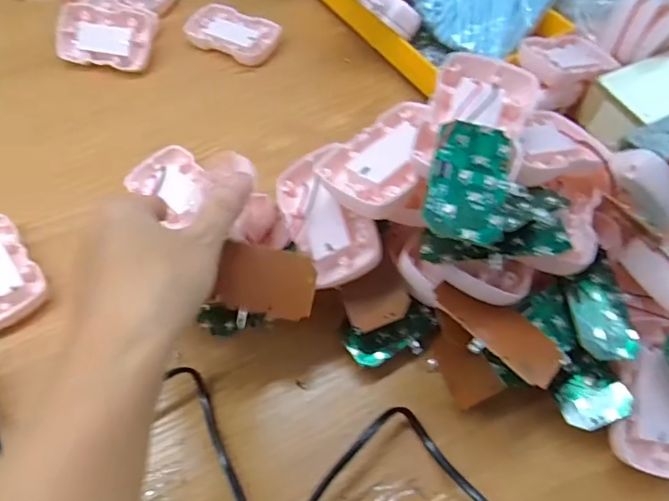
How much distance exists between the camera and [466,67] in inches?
11.35

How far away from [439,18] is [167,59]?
0.261m

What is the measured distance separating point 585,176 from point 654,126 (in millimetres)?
113

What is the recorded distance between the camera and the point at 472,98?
0.265m

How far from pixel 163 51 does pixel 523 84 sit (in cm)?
35.3

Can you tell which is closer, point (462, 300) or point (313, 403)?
point (462, 300)

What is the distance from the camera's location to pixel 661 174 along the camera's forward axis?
0.288m

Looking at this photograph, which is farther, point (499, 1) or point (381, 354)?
point (499, 1)

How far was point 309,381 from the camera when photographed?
32.5 cm

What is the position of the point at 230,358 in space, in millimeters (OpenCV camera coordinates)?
(-70, 73, 326)

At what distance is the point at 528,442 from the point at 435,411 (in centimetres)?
6.1

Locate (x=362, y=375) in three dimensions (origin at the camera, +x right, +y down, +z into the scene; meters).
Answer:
(0.018, 0.083, 0.324)

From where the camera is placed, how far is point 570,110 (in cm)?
44.5

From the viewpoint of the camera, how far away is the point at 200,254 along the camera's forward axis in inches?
8.97

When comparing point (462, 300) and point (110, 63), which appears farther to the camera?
point (110, 63)

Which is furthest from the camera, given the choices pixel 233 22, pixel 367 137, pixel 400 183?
pixel 233 22

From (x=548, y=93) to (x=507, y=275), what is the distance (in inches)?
8.41

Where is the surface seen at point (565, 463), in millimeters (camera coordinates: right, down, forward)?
(139, 129, 300)

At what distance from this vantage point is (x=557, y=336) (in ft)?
0.926

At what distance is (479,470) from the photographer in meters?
0.303

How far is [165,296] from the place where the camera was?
0.649 ft

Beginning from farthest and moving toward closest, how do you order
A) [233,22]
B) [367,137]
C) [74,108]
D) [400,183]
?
[233,22]
[74,108]
[367,137]
[400,183]

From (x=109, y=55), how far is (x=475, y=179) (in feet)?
1.277
